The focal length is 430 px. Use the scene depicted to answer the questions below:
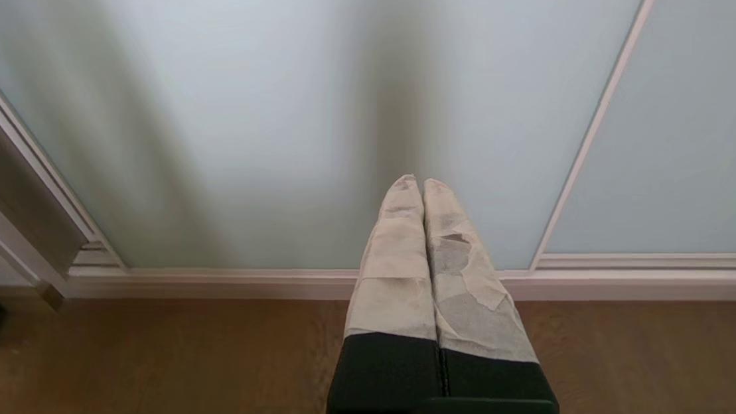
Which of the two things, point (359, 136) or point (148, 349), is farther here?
point (148, 349)

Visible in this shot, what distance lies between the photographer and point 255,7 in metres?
0.496

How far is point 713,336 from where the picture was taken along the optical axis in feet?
2.876

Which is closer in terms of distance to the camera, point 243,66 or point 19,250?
point 243,66

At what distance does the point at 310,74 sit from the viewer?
1.816 feet

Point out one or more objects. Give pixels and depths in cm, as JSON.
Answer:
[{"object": "brown wooden floor", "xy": [152, 367], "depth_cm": 80.4}, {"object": "white bottom track", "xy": [251, 282], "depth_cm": 87.2}]

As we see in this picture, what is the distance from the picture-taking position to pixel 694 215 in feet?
2.475

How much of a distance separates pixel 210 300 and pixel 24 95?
1.616 feet

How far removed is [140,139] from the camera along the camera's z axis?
2.073 ft

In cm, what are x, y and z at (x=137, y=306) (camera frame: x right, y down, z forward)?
(-48.3, 20.7, 89.4)

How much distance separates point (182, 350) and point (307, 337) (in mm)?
242

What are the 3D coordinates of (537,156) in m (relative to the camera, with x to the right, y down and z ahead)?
(0.259, -0.076, 0.645)

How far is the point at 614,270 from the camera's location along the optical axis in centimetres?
87.0

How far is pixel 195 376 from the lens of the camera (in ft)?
2.600

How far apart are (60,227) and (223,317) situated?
0.369 meters

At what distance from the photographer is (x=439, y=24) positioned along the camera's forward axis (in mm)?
504

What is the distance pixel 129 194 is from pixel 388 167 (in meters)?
0.432

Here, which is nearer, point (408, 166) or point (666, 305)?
point (408, 166)
